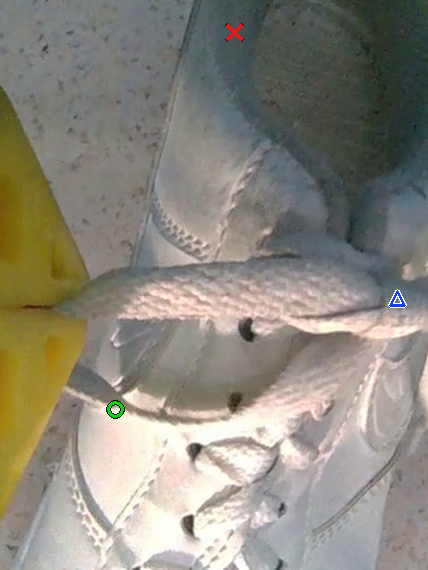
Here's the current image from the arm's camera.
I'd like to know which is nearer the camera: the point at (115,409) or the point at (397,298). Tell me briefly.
The point at (397,298), it seems.

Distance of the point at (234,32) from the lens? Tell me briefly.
12 centimeters or so.

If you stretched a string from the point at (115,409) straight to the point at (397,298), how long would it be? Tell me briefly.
Approximately 6 centimeters.

